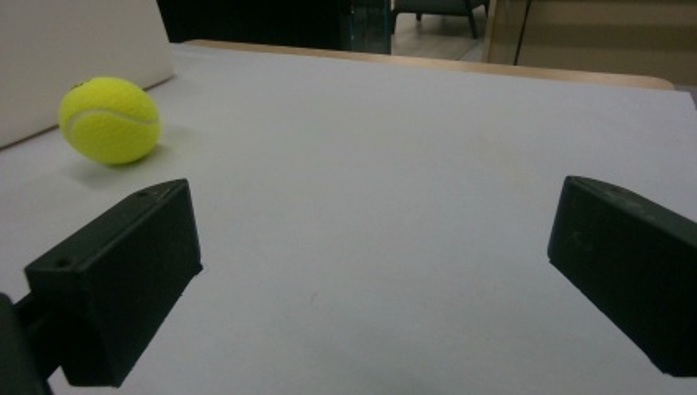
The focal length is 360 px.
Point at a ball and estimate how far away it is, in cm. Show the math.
Position in the image: (110, 120)
Edge pixels: (109, 76), (109, 163)
Size in pixels = 163 − 76 = 87 px
Actual size ≈ 6.5 cm
Depth = focal length × actual size / size in pixels = 360 × 6.5 / 87 = 26.9 cm
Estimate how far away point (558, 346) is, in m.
0.14
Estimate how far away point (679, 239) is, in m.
0.06
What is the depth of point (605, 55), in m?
1.18
